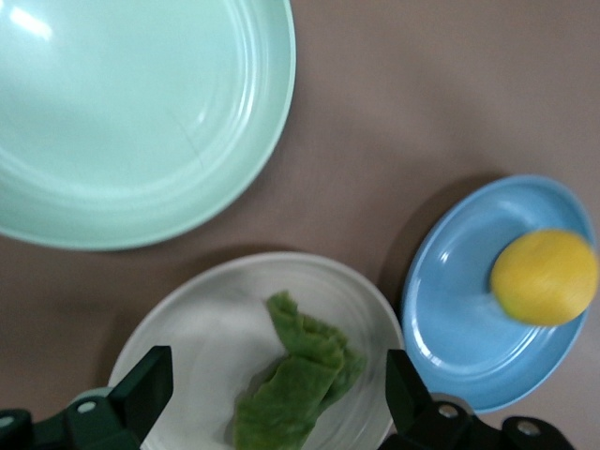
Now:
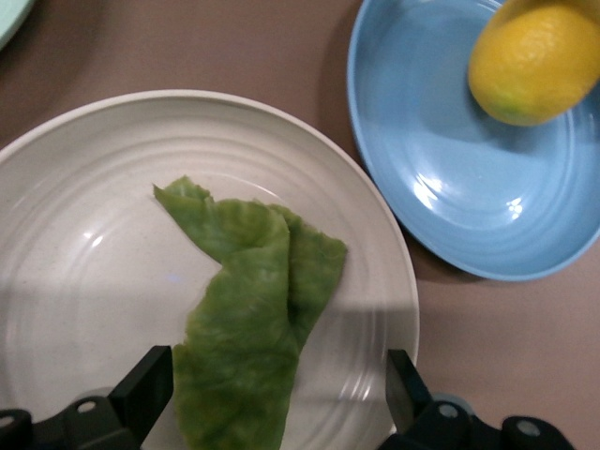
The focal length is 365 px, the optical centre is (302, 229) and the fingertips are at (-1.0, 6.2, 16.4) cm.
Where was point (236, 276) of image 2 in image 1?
[299, 370]
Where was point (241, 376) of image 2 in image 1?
[279, 427]
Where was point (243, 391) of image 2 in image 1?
[277, 436]
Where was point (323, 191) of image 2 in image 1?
[366, 321]
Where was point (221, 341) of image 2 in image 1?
[275, 405]
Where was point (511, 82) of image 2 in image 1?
[516, 301]
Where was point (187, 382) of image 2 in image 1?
[244, 417]
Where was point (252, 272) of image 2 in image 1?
[311, 376]
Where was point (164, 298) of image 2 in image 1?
[247, 362]
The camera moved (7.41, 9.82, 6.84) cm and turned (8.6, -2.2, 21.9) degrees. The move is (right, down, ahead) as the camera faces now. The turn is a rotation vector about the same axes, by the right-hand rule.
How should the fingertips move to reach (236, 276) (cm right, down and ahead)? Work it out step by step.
In image 1: (299, 370)
Lens distortion: small
Corrected for the turn = (299, 370) rotated by (-8.6, 2.2, -21.9) degrees = (381, 424)
Shift in y = 424 - 276 = 148 px
Pixels from centre = 424 - 229 = 195 px
Depth = (focal length * move down - pixels from centre * move ahead) / shift = (365 * 9.82 - 195 * 6.84) / 148 = (3584.3 - 1333.8) / 148 = 2250.5 / 148 = 15.2 cm
Right of the camera = (x - centre x) * depth / focal length = (236 - 302) * 15.2 / 365 = -2.7 cm
Down from the camera = (y - centre y) * depth / focal length = (276 - 229) * 15.2 / 365 = 2.0 cm
From the fingertips = (right, down, depth) - fingertips = (-2.7, 2.0, 15.2) - (-1.0, 6.2, 16.4) = (-1.7, -4.2, -1.2) cm
If I closed now, would that point be between the fingertips? no
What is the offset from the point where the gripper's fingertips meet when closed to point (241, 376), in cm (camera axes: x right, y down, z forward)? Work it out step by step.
In image 1: (279, 427)
Lens distortion: small
Corrected for the turn = (279, 427) rotated by (-8.6, 2.2, -21.9) degrees = (385, 495)
Shift in x = 385 - 241 = 144 px
Pixels from centre = 385 - 302 = 83 px
Depth = (focal length * move right - pixels from centre * move ahead) / shift = (365 * 7.41 - 83 * 6.84) / 144 = (2704.65 - 567.72) / 144 = 2136.93 / 144 = 14.8 cm
Right of the camera = (x - centre x) * depth / focal length = (241 - 302) * 14.8 / 365 = -2.5 cm
Down from the camera = (y - centre y) * depth / focal length = (376 - 229) * 14.8 / 365 = 6.0 cm
From the fingertips = (right, down, depth) - fingertips = (-2.5, 6.0, 14.8) - (-1.0, 6.2, 16.4) = (-1.5, -0.2, -1.6) cm
If I closed now, would that point be between the fingertips? yes
